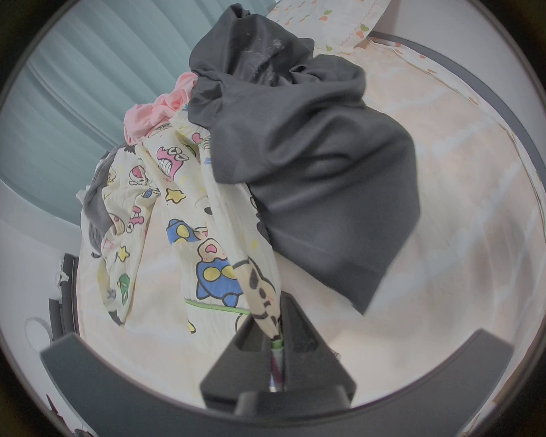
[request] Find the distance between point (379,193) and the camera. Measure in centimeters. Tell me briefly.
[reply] Approximately 7.1 cm.
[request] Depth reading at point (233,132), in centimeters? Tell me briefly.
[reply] 7.3 cm, roughly.
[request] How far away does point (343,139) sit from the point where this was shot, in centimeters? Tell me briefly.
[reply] 6.9 cm from the camera.
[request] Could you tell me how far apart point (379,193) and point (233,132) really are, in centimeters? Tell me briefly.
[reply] Roughly 8.8 cm in a straight line.
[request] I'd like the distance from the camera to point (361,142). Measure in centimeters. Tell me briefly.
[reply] 6.8 cm or so.
